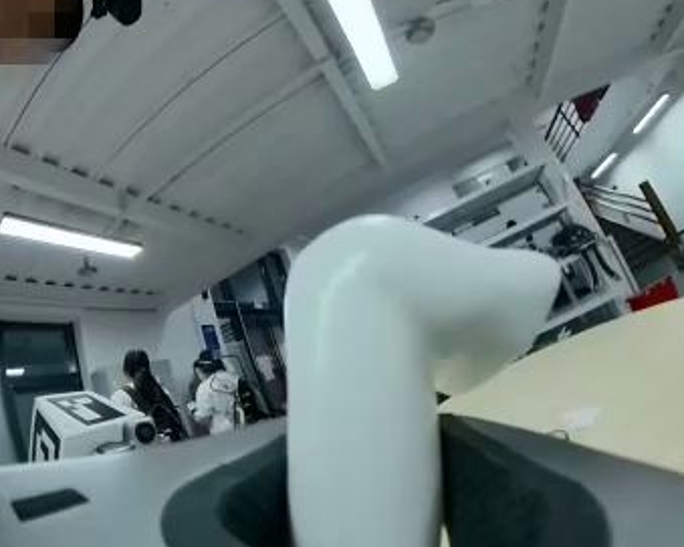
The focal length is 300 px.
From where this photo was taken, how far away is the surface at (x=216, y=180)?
It's roughly 2494 mm from the lens.

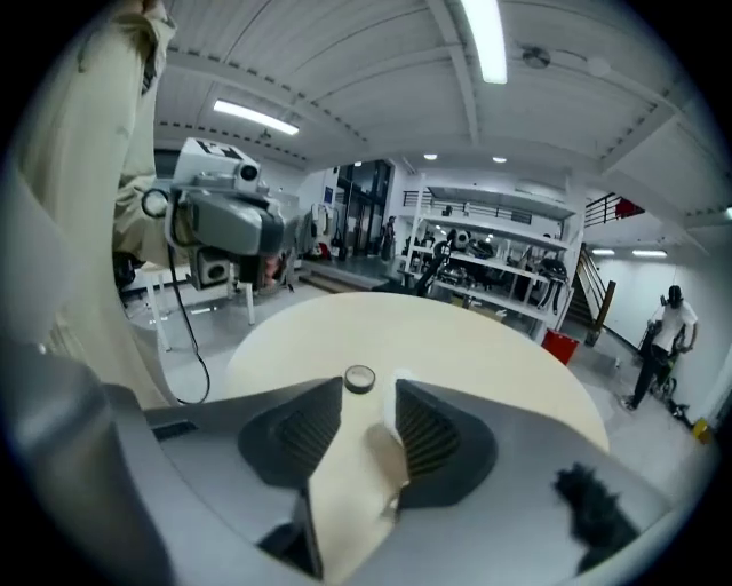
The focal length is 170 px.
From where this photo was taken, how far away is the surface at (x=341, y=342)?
It's roughly 451 mm from the lens.

